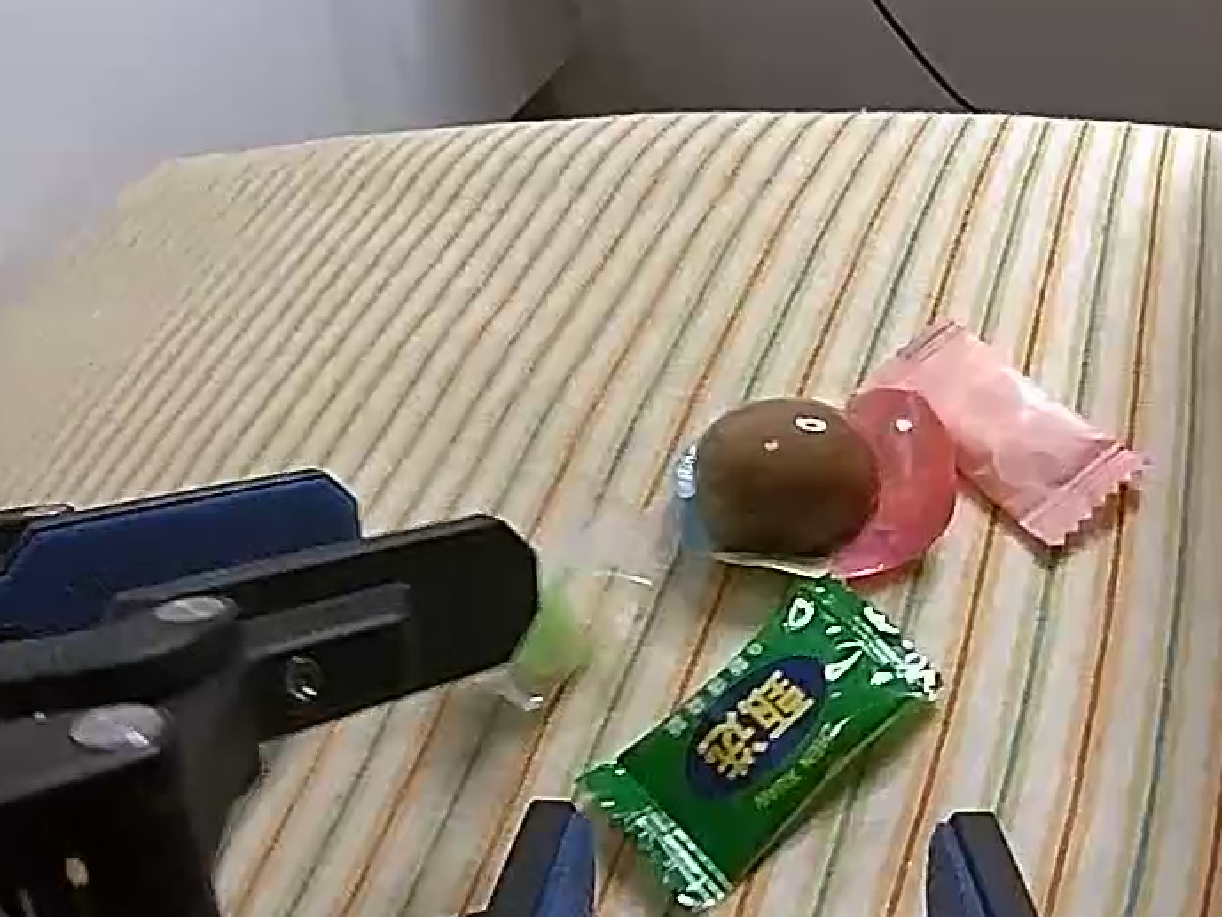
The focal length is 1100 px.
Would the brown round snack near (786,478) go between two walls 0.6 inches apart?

No

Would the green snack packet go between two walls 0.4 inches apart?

No

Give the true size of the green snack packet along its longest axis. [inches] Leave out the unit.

1.8

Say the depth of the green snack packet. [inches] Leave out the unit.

5.5

